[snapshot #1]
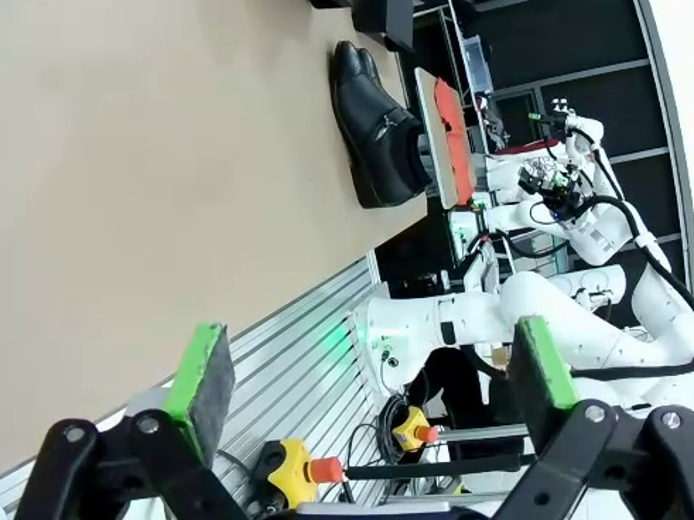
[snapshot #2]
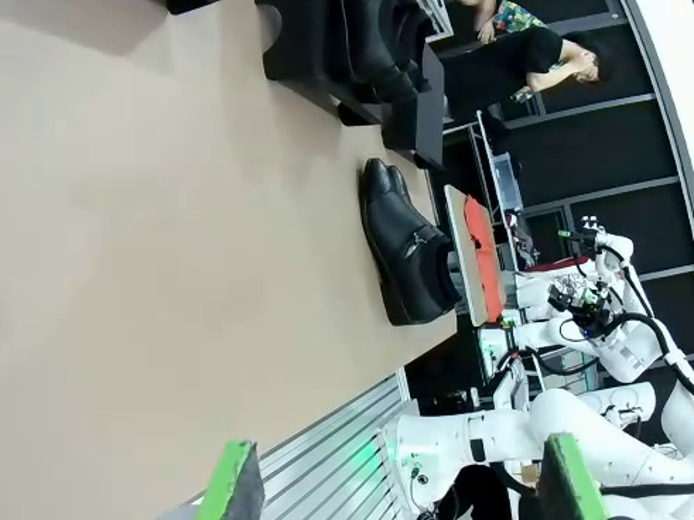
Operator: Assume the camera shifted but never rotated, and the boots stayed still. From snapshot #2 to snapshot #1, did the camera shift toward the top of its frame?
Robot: no
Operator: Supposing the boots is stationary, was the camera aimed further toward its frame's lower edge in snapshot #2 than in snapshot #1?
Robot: no
